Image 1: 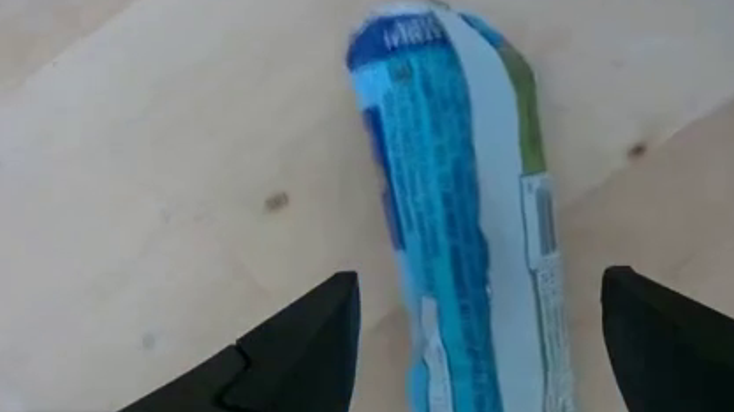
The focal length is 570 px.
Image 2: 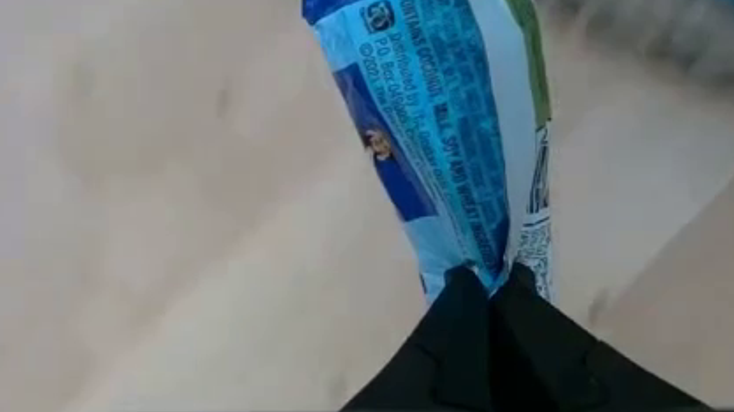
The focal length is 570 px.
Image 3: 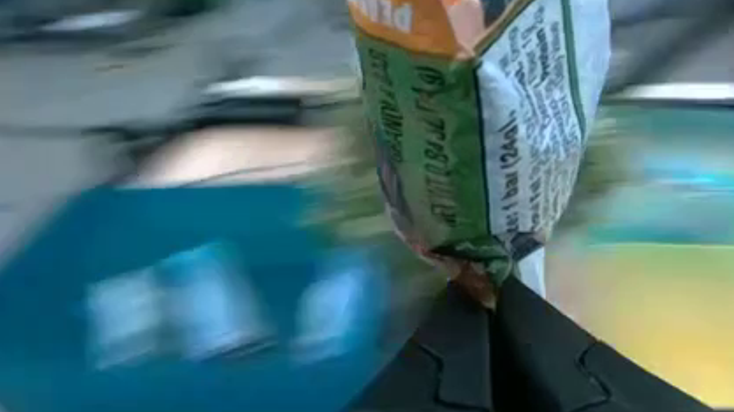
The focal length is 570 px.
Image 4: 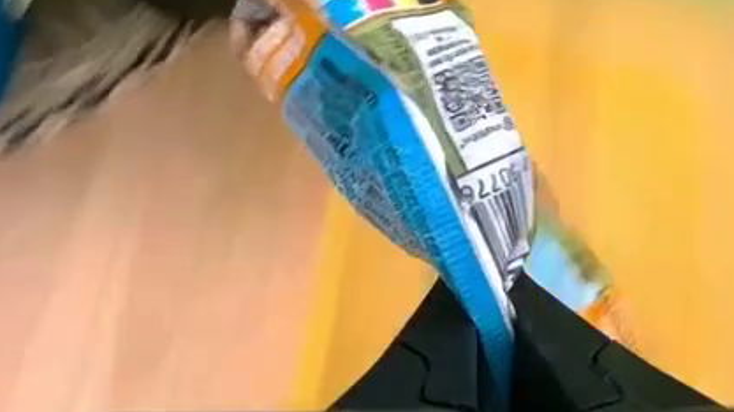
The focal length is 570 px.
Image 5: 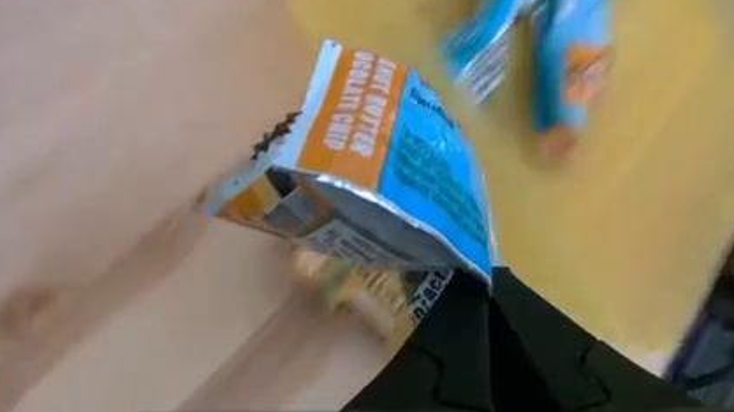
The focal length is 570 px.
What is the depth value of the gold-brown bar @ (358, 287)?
19.7 cm.
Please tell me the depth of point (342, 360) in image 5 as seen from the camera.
21.1 cm.
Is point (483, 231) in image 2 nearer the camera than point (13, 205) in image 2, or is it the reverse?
Point (483, 231) in image 2.
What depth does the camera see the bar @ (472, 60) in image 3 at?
6.8 cm.
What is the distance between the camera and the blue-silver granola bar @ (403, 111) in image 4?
8.6 cm.
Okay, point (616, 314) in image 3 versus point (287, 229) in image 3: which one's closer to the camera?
Point (616, 314) in image 3.
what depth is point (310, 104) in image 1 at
13.3 cm.
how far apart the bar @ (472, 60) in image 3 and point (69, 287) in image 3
45.3 cm.
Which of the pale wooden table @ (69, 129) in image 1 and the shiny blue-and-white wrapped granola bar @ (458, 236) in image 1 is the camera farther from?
The pale wooden table.
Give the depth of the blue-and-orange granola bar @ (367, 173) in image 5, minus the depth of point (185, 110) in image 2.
-11.7 cm.
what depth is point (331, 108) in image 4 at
9.4 cm.
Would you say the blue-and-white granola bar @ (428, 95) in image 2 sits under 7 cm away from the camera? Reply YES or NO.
NO.
